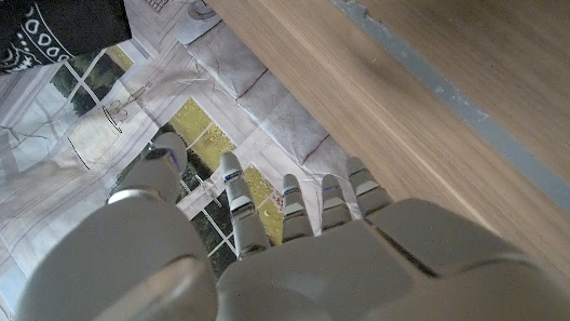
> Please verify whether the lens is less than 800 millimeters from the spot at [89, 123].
Yes.
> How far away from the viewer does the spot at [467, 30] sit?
163 millimeters.
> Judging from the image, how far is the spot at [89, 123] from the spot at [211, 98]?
301 millimeters.
